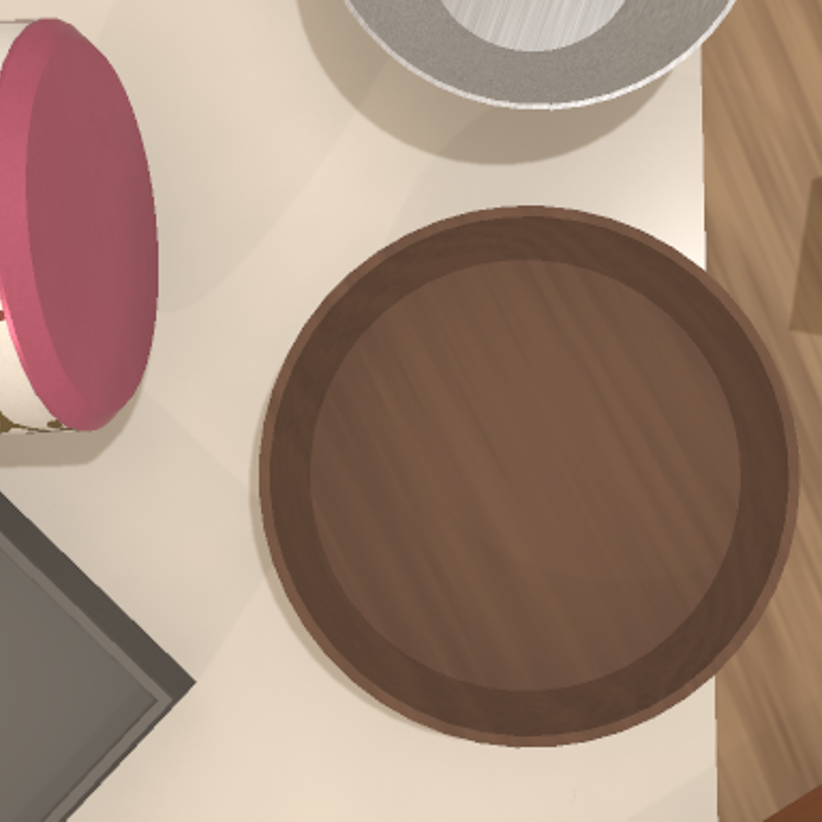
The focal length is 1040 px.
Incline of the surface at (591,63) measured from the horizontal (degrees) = 46
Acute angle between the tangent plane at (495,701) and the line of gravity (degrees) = 22
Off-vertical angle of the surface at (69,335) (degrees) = 0
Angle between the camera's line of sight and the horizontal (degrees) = 85
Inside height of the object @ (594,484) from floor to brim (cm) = 1.9
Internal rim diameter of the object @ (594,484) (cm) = 11.9
